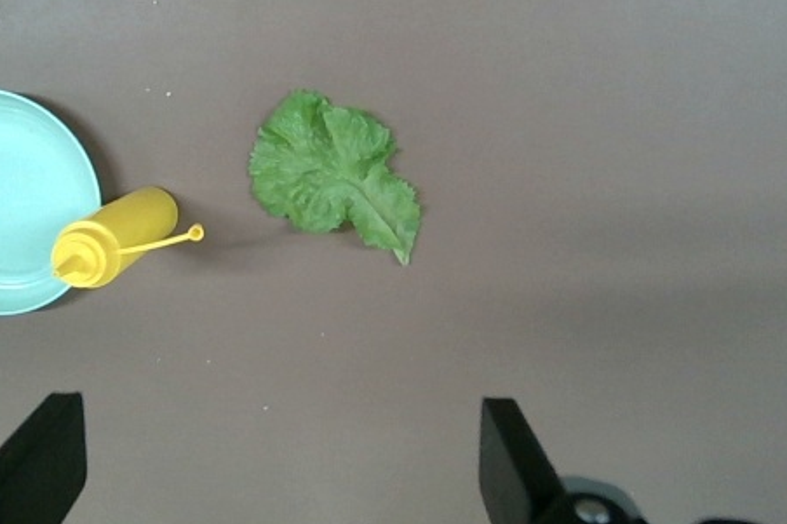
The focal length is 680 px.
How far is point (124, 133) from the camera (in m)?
0.581
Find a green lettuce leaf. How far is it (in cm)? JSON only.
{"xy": [319, 173], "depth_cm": 56.5}
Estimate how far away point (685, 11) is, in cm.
54.0
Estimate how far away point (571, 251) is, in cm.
57.4
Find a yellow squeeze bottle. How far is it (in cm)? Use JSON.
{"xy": [107, 242], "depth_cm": 44.7}
